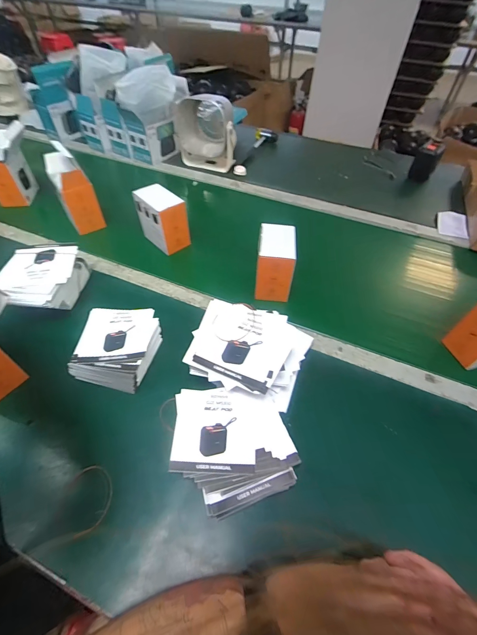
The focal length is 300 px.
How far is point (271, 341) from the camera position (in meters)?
0.418

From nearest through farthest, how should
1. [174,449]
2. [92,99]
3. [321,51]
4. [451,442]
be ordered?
[174,449], [451,442], [92,99], [321,51]

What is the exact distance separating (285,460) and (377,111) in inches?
95.26

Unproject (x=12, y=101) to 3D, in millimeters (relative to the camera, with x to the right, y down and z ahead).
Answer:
(-795, -760, 1040)

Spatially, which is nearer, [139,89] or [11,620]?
[11,620]

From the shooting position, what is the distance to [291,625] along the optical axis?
27.2cm

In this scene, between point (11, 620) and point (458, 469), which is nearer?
point (458, 469)

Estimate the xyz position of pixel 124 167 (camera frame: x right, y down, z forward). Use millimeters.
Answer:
(-388, -512, 1009)

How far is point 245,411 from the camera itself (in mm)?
403

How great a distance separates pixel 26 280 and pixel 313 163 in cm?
93.6

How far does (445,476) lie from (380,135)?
7.616 ft

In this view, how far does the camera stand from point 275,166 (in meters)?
1.057

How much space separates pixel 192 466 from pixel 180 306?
11.36 inches

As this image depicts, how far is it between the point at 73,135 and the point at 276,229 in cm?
89.2

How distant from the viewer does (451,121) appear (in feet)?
5.189

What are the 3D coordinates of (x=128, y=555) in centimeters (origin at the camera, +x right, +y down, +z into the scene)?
(-12.5, 27.0, 35.1)

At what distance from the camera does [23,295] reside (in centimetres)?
48.2

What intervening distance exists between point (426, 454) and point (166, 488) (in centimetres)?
35.4

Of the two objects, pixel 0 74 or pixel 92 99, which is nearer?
pixel 92 99

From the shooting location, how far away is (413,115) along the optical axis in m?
2.195

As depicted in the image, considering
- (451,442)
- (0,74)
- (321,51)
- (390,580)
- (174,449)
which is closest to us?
(390,580)

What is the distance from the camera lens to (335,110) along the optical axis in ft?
6.596

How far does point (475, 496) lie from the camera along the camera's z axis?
0.385 m
